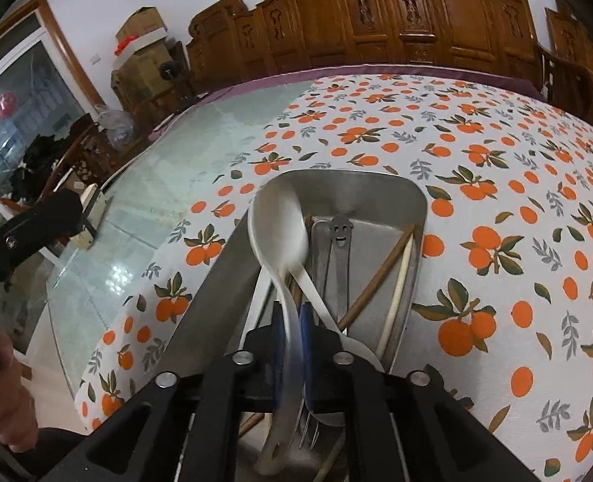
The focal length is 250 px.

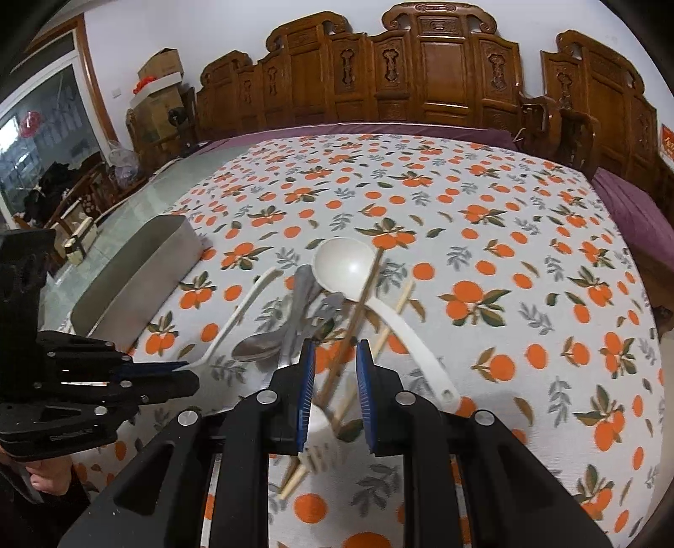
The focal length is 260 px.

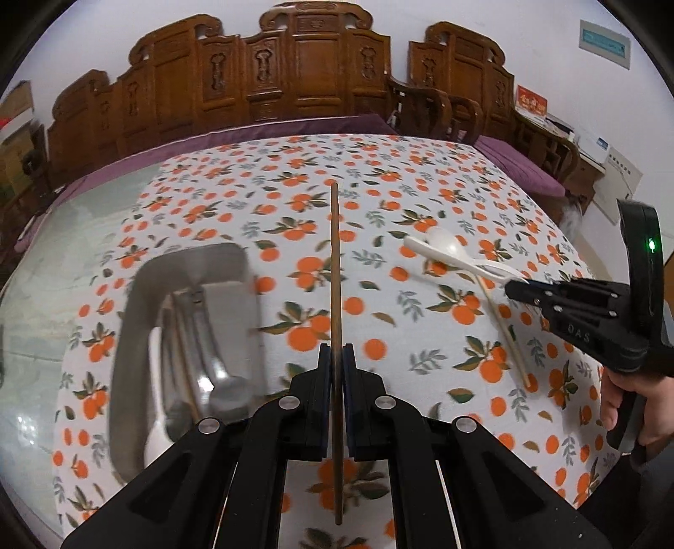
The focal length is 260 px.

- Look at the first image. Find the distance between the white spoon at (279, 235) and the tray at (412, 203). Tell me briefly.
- 0.10 m or so.
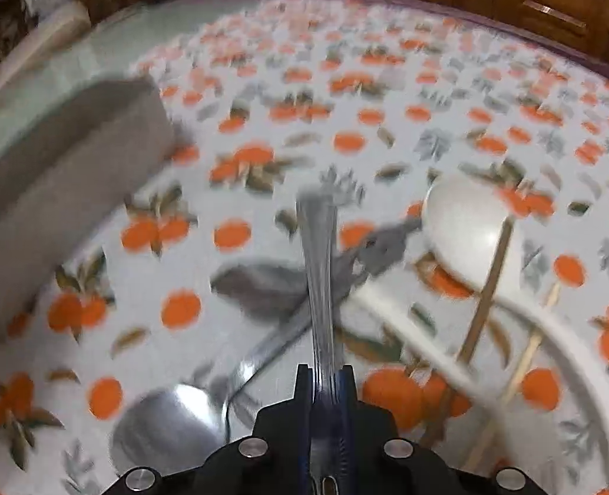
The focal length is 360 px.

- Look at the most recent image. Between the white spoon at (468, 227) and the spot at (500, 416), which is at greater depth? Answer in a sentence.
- The white spoon at (468, 227) is deeper.
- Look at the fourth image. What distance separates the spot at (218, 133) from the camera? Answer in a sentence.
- I'd say 0.26 m.
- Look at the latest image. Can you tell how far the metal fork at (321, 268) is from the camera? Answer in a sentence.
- That's 0.16 m.
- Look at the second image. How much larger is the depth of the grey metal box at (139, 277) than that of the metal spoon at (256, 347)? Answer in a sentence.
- That's about 0.04 m.
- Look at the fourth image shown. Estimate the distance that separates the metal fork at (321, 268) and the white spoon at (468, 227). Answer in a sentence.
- It comes to 0.07 m.
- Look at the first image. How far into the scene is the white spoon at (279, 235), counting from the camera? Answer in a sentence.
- It's 0.18 m away.
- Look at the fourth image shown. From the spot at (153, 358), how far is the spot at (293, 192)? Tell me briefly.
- ~0.12 m
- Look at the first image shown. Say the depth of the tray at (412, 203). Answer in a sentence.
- The camera is 0.16 m from the tray at (412, 203).
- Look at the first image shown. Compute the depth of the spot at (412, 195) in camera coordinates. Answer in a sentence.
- Its depth is about 0.15 m.
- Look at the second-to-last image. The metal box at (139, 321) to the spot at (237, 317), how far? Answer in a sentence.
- I get 0.10 m.
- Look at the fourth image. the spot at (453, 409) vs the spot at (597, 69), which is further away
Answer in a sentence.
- The spot at (597, 69), it's more distant.
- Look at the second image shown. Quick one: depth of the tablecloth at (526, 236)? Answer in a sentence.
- The depth is 0.23 m.
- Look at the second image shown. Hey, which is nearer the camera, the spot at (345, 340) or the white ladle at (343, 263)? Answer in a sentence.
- That would be the spot at (345, 340).
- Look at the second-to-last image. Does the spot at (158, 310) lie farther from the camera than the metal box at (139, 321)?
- yes
